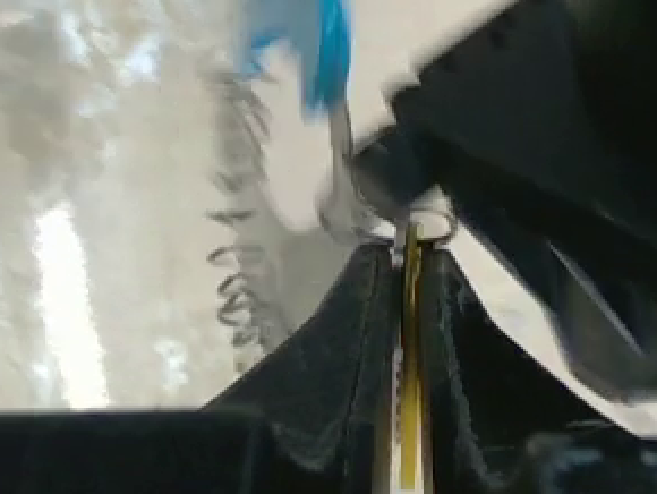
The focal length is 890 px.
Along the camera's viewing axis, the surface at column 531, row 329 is 61 cm out.
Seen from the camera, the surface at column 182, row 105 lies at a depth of 47 cm.
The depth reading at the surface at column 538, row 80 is 12 cm.
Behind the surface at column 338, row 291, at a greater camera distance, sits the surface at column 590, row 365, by 6 cm.
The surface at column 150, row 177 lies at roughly 47 cm from the camera.
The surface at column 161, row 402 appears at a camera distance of 50 cm.
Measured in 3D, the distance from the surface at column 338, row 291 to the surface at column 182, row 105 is 37 cm.
